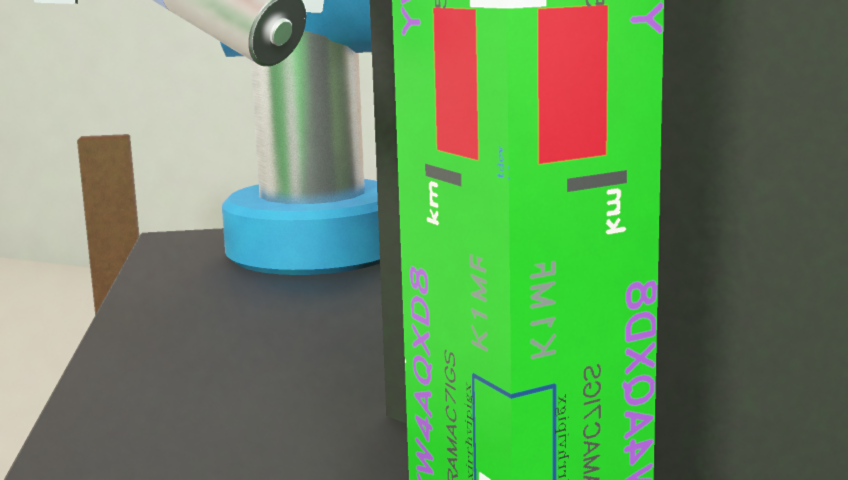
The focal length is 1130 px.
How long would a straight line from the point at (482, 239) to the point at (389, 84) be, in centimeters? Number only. 16
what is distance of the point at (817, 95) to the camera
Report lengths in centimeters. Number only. 27
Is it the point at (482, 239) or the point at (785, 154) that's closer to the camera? point at (482, 239)
